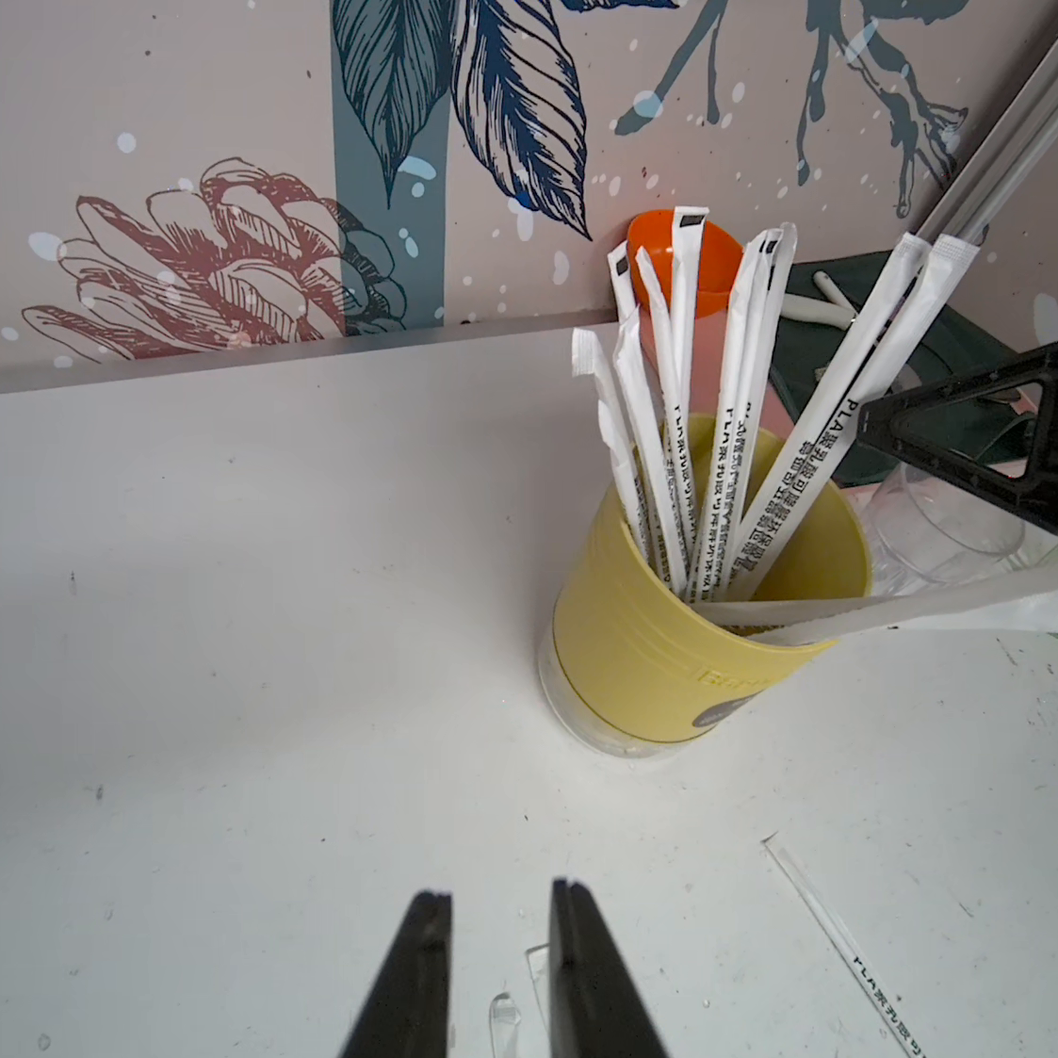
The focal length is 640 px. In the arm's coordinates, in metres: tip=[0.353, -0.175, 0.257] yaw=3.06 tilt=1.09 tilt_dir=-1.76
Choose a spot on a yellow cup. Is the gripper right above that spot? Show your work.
Yellow cup: at (642, 673)
Going straight down, the gripper lands at: (401, 991)
Offset right in the picture ≈ 0.090 m
Offset up in the picture ≈ 0.108 m
Picture right, in the arm's axes = (cos(yaw), sin(yaw)) = (cos(3.06), sin(3.06)) = (-0.997, 0.082)
Picture up, in the arm's axes = (-sin(yaw), cos(yaw)) = (-0.082, -0.997)
Move = offset right × picture right + offset up × picture up = 0.090 × (-0.997, 0.082) + 0.108 × (-0.082, -0.997) = (-0.099, -0.100) m
Goal = tip + move = (0.353, -0.175) + (-0.099, -0.100) = (0.254, -0.275) m
Distance to move = √((-0.099)² + (-0.100)²) = 0.141 m
Lined up (within 0.02 m)? 0.141 ≥ 0.02, so no
